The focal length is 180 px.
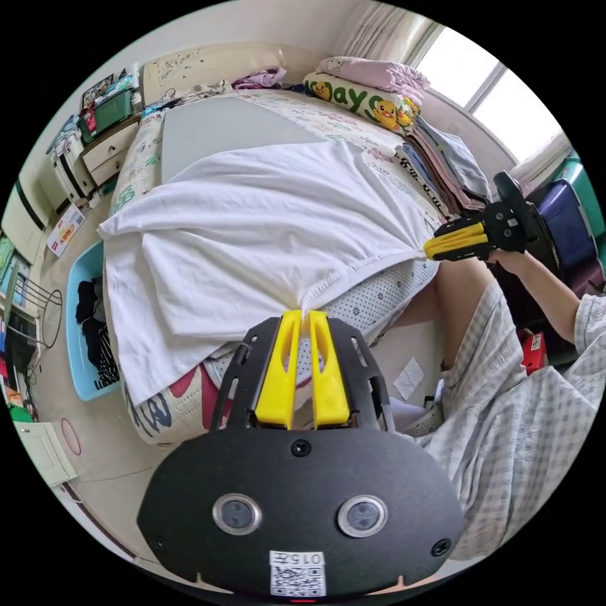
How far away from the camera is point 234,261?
17.5 centimetres

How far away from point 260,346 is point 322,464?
2.52 inches

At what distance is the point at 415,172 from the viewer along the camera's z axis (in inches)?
17.72

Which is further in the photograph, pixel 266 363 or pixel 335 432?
pixel 266 363

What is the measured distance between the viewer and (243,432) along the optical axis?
0.049 m

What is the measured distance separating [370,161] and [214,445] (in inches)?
26.12

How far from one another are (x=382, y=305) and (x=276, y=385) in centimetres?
20.9

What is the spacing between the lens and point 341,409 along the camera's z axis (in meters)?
0.062

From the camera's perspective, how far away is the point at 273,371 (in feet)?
0.257

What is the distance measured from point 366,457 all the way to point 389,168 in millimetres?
684

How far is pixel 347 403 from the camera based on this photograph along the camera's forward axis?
65 millimetres

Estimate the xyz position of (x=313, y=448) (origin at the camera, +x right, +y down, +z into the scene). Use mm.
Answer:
(3, 43, 45)

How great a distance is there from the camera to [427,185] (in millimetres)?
437

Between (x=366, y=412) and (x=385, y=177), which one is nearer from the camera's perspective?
(x=366, y=412)

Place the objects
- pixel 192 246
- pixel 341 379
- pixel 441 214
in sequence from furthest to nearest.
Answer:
pixel 441 214, pixel 192 246, pixel 341 379

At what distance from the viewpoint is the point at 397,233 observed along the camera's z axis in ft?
0.940

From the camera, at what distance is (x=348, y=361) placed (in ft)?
0.270

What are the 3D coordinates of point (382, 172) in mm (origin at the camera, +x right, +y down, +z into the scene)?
(223, -396, 392)

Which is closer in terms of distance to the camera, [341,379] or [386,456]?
[386,456]

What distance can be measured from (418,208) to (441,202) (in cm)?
20.7

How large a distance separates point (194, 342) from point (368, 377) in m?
0.163

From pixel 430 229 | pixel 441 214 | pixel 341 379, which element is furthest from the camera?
pixel 441 214

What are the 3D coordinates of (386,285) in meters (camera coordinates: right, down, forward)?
(0.118, -0.035, 0.242)
